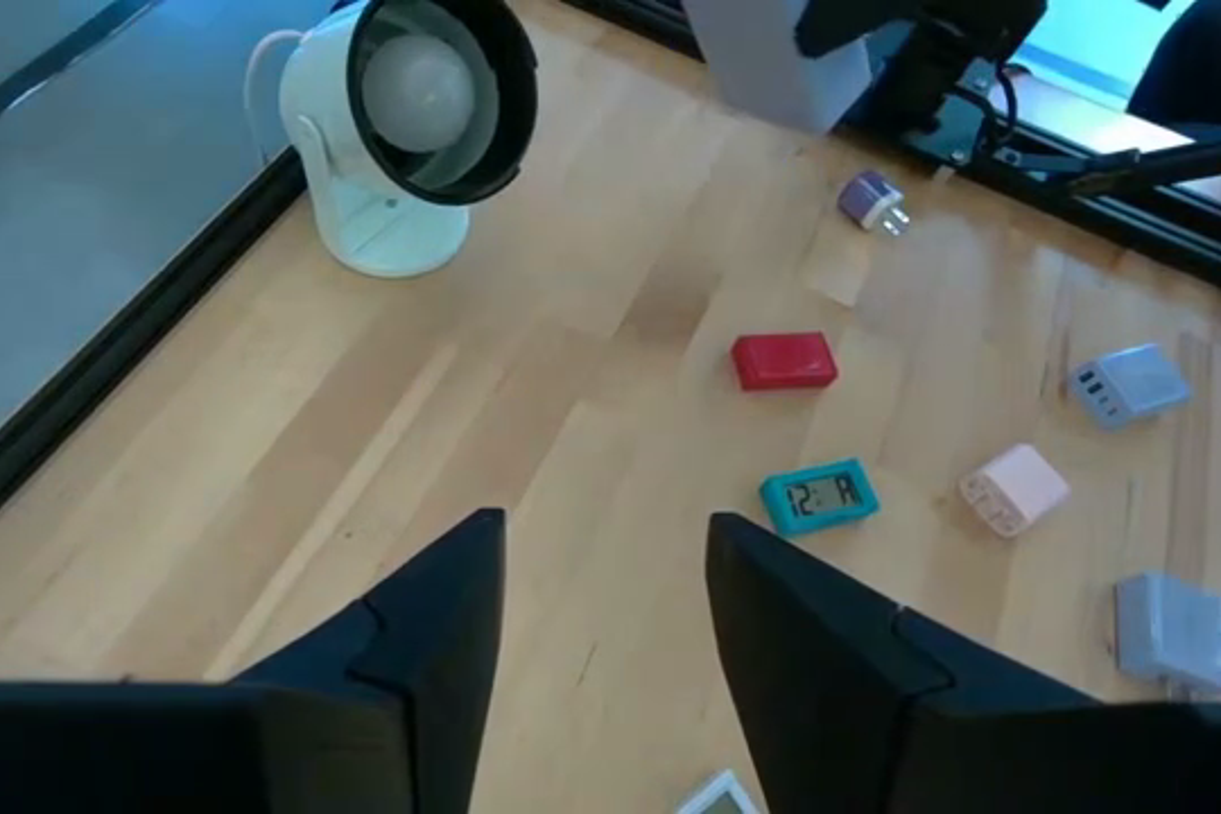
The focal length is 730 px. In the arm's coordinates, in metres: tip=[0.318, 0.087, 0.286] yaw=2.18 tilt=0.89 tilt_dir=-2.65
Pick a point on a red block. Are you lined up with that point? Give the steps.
Red block: at (783, 360)
Going straight down, the gripper lands at: (475, 755)
Offset right in the picture ≈ 0.190 m
Offset up in the picture ≈ 0.236 m
Picture right, in the arm's axes = (cos(yaw), sin(yaw)) = (cos(2.18), sin(2.18)) = (-0.572, 0.820)
Picture up, in the arm's axes = (-sin(yaw), cos(yaw)) = (-0.820, -0.572)
Move = offset right × picture right + offset up × picture up = 0.190 × (-0.572, 0.820) + 0.236 × (-0.820, -0.572) = (-0.302, 0.021) m
Target = tip + move = (0.318, 0.087) + (-0.302, 0.021) = (0.016, 0.108) m
Distance to move = √((-0.302)² + 0.021²) = 0.303 m
Lined up (within 0.02 m)? 0.303 ≥ 0.02, so no
